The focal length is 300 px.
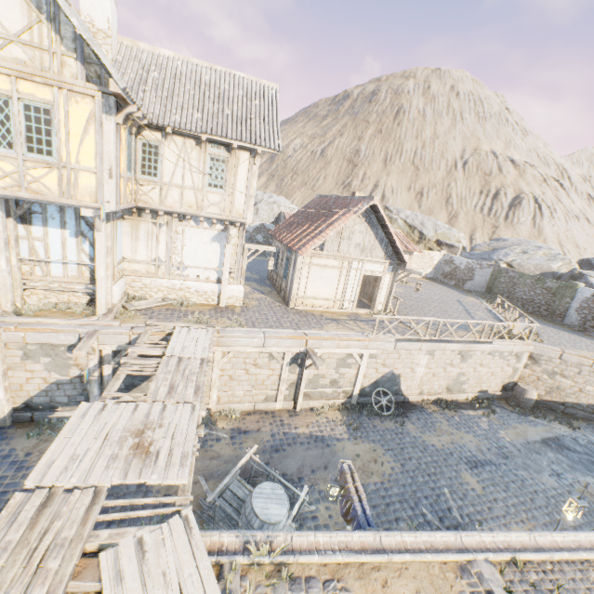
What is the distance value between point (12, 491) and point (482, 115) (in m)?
98.4

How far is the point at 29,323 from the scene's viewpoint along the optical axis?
9.32 meters

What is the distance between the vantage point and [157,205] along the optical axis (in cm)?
1177

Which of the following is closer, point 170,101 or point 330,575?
point 330,575

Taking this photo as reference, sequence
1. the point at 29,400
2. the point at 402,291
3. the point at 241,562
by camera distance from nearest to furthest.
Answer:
the point at 241,562 < the point at 29,400 < the point at 402,291

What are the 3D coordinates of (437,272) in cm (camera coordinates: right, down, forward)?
(1541, -268, 3275)

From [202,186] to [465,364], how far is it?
15229mm

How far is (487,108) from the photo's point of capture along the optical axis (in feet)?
248

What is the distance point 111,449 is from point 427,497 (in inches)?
378

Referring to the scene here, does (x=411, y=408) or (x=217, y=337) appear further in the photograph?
(x=411, y=408)

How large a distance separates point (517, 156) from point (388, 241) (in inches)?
2874

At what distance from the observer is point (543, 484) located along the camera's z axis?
1123cm

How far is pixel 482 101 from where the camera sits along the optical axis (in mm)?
76263

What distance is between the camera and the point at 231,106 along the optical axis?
12.1m

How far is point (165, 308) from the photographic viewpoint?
500 inches

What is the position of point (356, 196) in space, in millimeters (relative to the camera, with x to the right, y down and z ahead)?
(3057, -5193, 15356)

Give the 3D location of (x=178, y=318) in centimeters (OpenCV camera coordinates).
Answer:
(-476, 85, 1194)

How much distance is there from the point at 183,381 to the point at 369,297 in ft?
44.1

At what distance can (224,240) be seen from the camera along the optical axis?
13.5 meters

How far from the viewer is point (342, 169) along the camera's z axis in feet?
212

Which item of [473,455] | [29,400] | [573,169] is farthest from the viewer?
[573,169]

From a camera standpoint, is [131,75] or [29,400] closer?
[29,400]

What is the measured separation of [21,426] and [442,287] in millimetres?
30574
